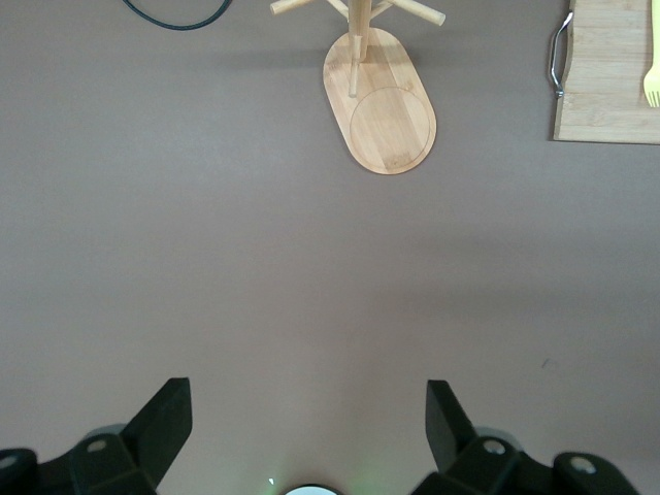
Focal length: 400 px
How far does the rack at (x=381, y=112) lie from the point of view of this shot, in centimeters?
The depth is 59.8 centimeters.

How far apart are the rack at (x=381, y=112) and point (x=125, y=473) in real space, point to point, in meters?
approx 0.583 meters

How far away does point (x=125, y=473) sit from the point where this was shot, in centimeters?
8.9 centimeters, roughly.

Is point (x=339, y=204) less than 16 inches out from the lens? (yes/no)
No.

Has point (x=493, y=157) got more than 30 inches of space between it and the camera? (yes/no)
No.

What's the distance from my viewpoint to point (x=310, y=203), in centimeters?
Roughly 63.4 centimeters.

